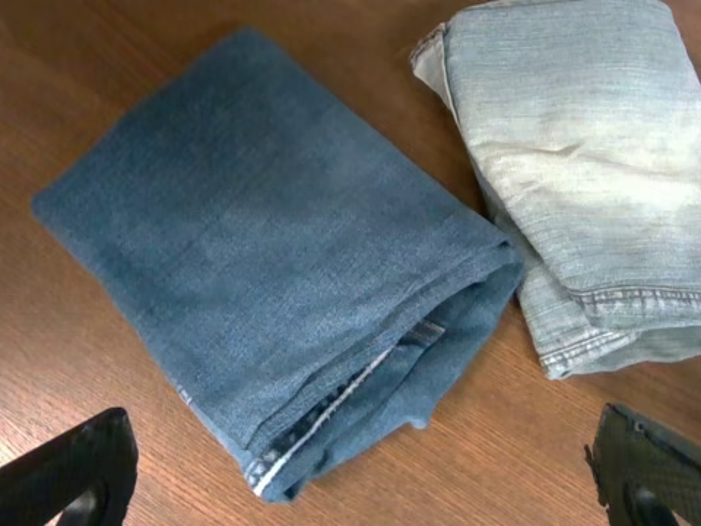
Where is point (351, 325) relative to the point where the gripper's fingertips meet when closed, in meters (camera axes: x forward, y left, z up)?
(0.138, 0.002, 0.004)

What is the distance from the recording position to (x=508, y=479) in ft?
0.869

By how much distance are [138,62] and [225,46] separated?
111mm

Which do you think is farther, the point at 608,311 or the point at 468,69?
the point at 468,69

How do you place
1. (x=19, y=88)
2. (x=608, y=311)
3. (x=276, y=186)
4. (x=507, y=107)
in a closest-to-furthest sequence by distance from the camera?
(x=608, y=311)
(x=276, y=186)
(x=507, y=107)
(x=19, y=88)

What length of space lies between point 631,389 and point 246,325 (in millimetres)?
230

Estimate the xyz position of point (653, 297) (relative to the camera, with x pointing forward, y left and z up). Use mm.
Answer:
(234, -154, -18)

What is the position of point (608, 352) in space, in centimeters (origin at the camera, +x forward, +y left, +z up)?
(26.4, -14.7, -5.1)

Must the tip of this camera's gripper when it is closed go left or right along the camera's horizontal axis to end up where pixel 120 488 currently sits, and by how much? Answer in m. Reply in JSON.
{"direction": "left", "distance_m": 0.047}

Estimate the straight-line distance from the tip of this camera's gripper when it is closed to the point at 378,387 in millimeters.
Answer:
160

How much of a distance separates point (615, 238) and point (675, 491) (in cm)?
21.4

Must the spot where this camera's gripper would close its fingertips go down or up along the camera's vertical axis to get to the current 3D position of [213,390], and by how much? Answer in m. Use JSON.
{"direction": "down", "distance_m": 0.030}

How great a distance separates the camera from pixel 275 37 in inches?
14.69

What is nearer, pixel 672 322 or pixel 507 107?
pixel 672 322

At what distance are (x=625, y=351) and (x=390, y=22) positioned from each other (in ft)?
0.967

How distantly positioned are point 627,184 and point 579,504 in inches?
7.39

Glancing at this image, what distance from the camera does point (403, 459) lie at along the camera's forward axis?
0.887ft

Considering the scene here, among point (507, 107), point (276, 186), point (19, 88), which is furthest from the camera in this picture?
point (19, 88)

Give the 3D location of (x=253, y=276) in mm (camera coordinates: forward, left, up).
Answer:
(250, 51, -7)

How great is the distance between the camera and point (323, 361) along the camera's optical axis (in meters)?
0.230

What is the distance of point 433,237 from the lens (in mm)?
242

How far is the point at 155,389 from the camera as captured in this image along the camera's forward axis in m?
0.288

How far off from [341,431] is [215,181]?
151 millimetres

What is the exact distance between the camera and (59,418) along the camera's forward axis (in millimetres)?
284

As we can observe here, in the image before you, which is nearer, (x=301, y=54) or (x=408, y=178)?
(x=408, y=178)

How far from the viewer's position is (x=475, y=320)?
0.908 feet

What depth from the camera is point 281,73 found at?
0.948 feet
